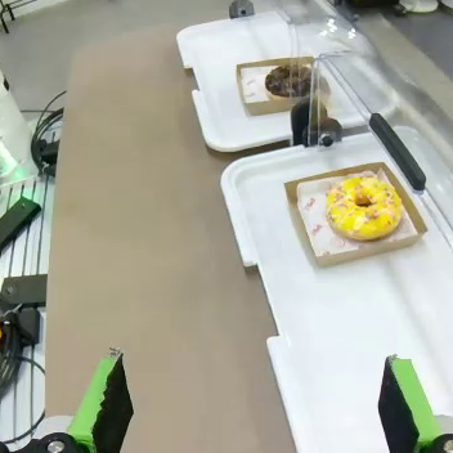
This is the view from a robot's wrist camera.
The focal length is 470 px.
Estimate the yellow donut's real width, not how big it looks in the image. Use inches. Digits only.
4

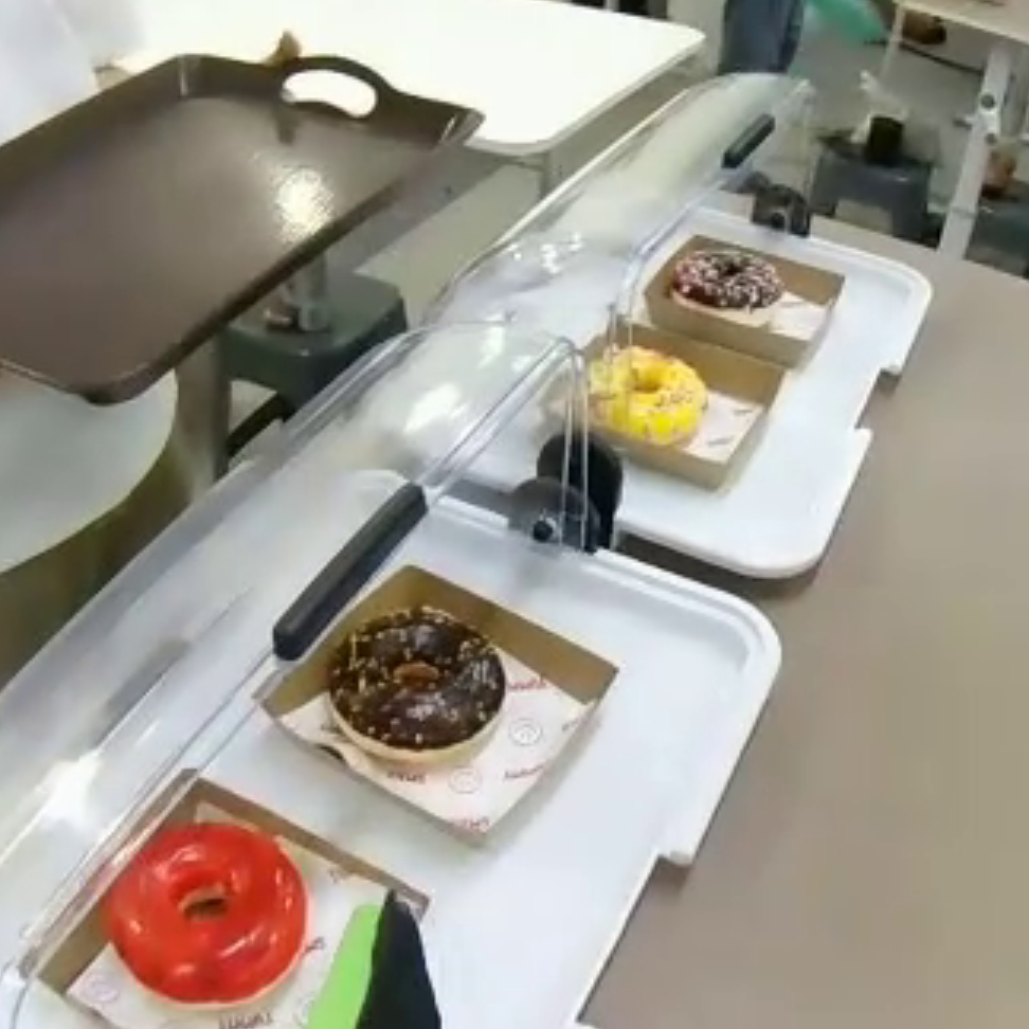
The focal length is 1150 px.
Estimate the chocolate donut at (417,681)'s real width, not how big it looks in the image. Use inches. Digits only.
4

